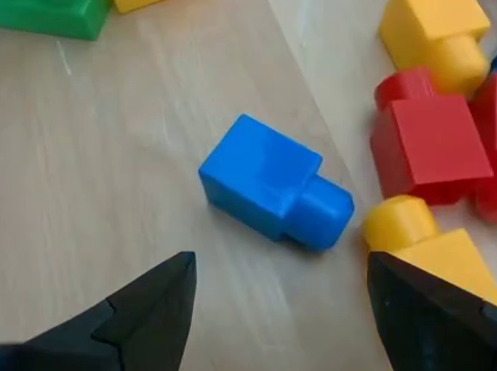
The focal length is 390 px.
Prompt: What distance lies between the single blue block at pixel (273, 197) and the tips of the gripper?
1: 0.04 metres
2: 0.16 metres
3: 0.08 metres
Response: 1

